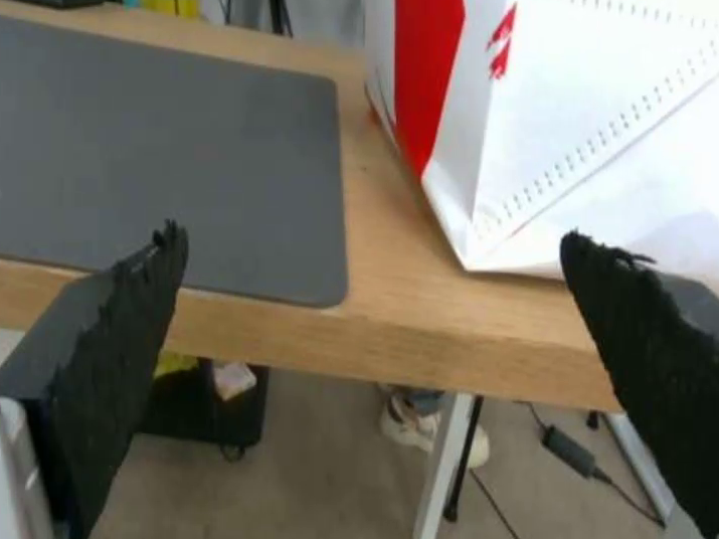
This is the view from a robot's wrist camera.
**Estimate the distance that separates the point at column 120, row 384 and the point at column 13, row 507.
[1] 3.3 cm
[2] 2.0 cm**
1

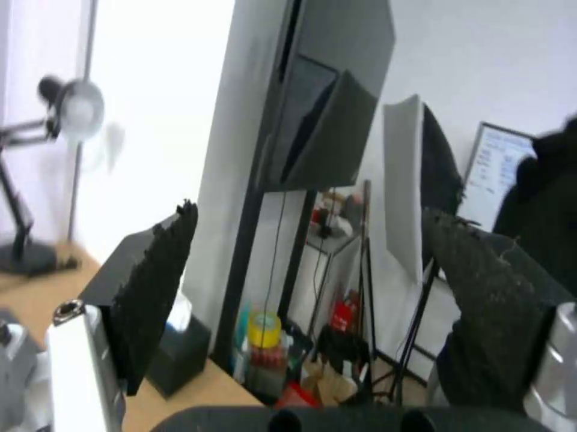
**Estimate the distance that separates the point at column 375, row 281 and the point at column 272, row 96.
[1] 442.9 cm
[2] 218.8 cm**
2

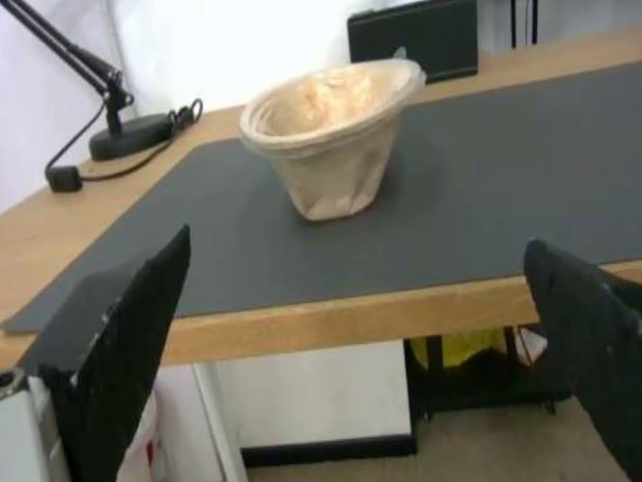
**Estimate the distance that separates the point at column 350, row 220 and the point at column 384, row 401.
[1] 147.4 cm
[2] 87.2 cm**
2

